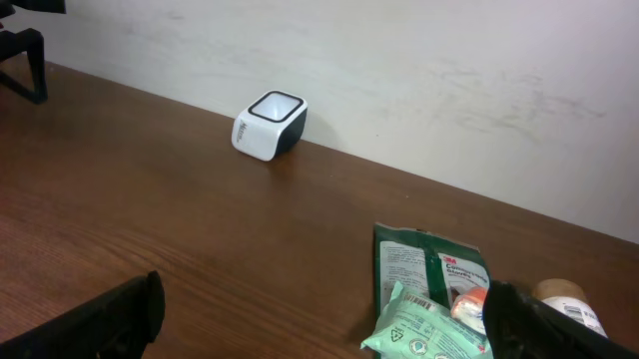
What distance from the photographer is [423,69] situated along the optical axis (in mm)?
530

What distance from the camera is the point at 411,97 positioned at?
21.80 inches

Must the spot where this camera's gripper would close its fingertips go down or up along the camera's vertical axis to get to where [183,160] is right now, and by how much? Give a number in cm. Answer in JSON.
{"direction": "up", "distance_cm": 6.3}

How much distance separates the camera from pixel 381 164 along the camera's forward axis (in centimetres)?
62.4

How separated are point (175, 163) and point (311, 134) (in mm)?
266

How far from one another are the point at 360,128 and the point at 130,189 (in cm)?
39.2

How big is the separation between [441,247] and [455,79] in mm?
278

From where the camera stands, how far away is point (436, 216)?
1.612ft

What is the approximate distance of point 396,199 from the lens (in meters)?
0.515

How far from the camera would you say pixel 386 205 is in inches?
19.44

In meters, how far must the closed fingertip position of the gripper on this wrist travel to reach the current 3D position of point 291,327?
0.209

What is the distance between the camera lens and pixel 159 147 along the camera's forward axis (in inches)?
20.58

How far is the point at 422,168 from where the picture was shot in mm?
600

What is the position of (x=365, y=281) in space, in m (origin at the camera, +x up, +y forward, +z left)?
(-0.110, 0.345, -0.053)

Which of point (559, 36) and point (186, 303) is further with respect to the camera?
point (559, 36)

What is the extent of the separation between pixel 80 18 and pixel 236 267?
74.9 cm

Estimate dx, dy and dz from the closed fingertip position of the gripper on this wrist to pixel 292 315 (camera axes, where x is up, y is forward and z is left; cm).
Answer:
(-8.9, 19.7, 2.2)

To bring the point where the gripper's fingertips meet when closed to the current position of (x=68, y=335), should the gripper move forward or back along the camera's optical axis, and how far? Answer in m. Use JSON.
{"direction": "back", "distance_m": 0.032}

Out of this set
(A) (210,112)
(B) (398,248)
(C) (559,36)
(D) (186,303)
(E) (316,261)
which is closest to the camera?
(D) (186,303)

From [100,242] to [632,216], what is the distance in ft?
2.462

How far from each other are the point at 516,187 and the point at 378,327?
431mm

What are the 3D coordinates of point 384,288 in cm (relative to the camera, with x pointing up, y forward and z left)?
(-11.3, 33.1, -7.0)

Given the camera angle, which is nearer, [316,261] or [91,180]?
[316,261]

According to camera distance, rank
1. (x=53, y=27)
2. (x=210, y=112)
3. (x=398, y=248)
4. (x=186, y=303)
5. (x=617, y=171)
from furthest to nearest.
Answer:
(x=53, y=27) > (x=210, y=112) > (x=617, y=171) > (x=398, y=248) > (x=186, y=303)

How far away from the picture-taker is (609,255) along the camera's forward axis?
1.599ft

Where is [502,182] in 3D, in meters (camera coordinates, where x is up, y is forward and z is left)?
(-0.008, 0.562, -0.324)

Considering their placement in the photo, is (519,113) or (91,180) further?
(519,113)
